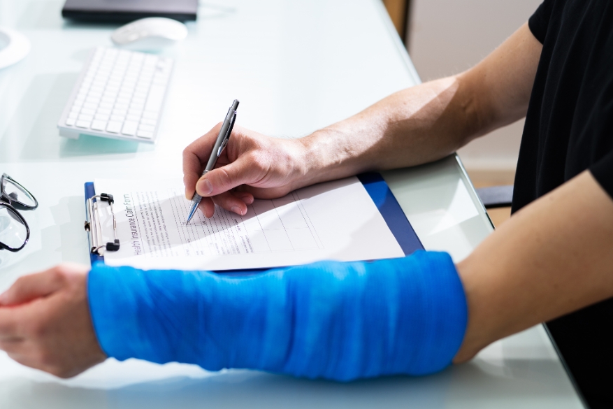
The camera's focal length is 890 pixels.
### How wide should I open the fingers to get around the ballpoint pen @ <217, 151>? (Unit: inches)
0.4 inches.

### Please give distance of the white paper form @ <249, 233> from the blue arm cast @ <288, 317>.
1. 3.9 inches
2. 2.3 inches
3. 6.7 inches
3.

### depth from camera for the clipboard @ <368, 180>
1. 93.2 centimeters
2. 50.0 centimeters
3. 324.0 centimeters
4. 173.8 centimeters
1.

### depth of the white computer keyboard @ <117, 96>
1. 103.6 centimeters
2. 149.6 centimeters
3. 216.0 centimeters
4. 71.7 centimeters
1.

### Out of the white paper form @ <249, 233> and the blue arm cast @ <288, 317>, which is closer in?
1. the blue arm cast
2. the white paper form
1.

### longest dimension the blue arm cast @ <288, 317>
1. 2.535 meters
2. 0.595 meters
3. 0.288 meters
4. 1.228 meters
3.

